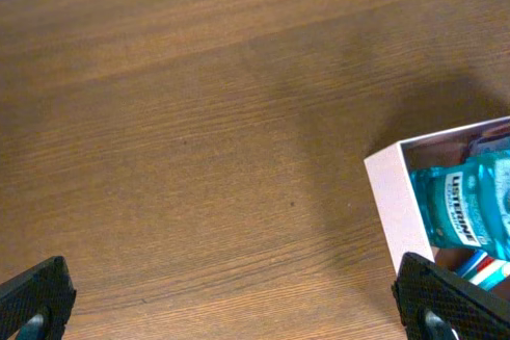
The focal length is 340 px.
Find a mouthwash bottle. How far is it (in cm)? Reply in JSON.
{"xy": [492, 208], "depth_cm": 22.5}
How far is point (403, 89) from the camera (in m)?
0.38
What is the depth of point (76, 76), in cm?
41.2
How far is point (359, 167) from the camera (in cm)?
36.4
